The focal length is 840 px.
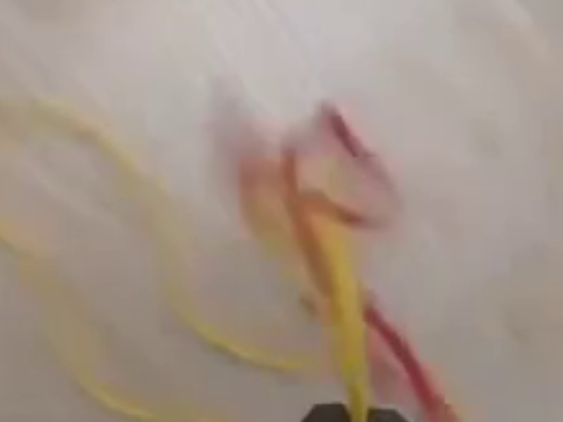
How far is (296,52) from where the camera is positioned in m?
0.20

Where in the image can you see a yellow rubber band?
(340, 317)

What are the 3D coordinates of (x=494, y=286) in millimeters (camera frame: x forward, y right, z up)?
(197, 50, -18)

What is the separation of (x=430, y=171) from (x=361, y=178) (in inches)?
0.64

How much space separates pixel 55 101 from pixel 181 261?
1.90 inches

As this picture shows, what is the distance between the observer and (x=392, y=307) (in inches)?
7.78

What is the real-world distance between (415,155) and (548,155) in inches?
1.23

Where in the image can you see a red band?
(332, 176)

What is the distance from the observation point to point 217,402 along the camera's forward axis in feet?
0.65

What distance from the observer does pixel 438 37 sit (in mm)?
199

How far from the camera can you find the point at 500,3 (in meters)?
0.20

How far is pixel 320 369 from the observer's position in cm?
19.8

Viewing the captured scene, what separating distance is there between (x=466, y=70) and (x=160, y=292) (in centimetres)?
8.9

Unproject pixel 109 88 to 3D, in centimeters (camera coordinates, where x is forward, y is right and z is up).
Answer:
(20.2, -4.1, 2.8)

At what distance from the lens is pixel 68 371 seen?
0.659ft

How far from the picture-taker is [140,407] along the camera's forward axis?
0.20 metres
